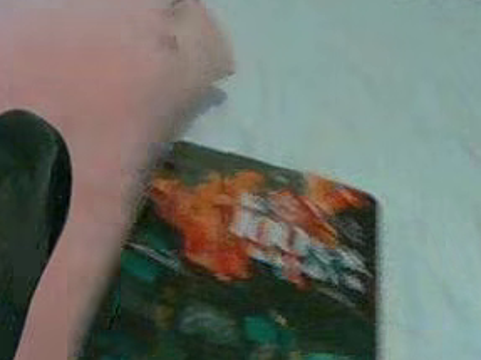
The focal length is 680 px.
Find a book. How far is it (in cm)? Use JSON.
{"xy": [230, 344], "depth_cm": 32.6}
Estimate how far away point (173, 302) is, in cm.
33.9
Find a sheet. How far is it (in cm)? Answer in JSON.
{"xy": [382, 79], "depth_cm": 70.3}
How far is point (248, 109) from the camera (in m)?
0.57
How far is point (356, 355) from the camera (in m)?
0.34
